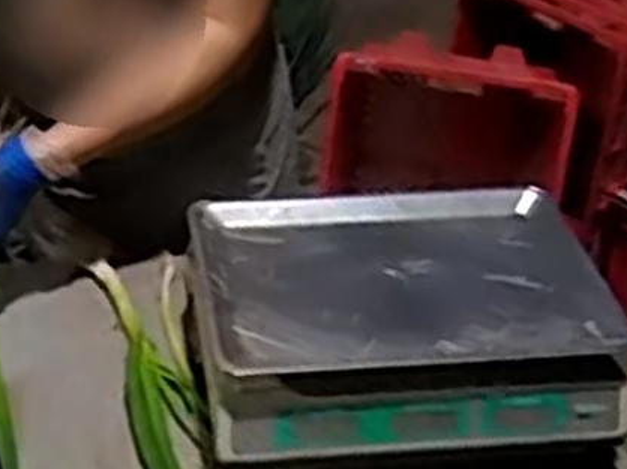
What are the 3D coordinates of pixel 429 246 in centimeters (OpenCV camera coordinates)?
(10.4, 1.1, 105.7)

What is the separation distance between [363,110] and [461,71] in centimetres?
19.5

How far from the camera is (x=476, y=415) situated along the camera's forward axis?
93.1 centimetres

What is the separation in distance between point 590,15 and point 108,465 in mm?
1667

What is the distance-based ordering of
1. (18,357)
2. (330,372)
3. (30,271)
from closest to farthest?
1. (330,372)
2. (18,357)
3. (30,271)

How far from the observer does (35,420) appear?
1001mm

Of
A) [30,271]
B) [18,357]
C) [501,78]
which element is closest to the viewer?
[18,357]

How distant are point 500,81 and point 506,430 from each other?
1.177 meters

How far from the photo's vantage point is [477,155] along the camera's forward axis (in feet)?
7.435

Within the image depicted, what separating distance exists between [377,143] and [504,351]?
138.5 centimetres

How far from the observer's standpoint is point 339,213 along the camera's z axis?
1094 mm

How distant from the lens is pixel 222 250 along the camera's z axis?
1.006 m

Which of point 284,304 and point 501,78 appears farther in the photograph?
point 501,78

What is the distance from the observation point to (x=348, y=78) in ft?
6.745

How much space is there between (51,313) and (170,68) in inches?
10.10

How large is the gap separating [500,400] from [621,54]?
1.490 meters

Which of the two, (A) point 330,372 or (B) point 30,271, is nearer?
(A) point 330,372

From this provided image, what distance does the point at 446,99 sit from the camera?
209.8 centimetres

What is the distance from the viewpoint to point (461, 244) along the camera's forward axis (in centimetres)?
106.3

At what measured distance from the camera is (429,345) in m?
0.928

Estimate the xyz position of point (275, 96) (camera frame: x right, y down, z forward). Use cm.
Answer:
(-3.9, -14.2, 121.3)

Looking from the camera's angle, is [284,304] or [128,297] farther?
[128,297]

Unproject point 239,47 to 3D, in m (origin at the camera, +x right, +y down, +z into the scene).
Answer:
(-0.070, -0.178, 1.125)
